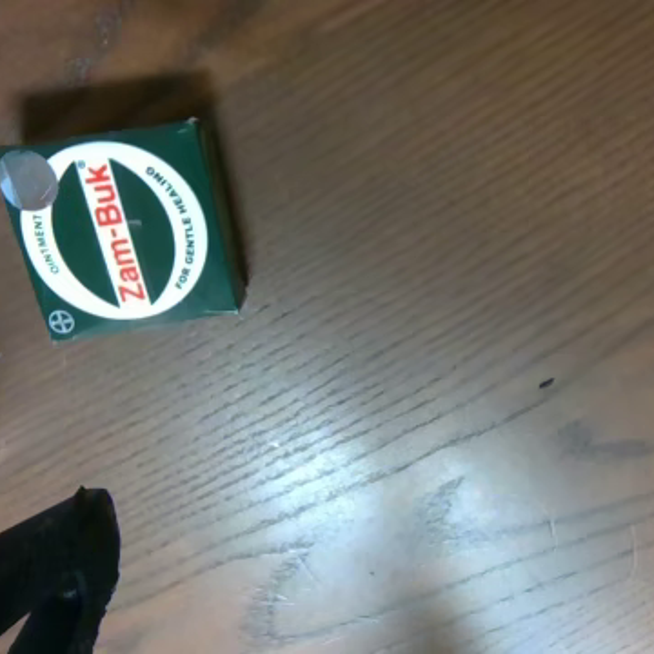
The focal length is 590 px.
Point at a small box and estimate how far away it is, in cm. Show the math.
Pixel: (128, 242)
Endpoints: (20, 245), (228, 212)
Size in pixels = sqrt((228 - 20)^2 + (245 - 212)^2) = 211 px
True size ≈ 6.3 cm
Depth = focal length * true size / size in pixels = 590 * 6.3 / 211 = 17.6 cm
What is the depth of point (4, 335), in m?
0.214
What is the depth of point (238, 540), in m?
0.256
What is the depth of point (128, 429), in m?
0.233
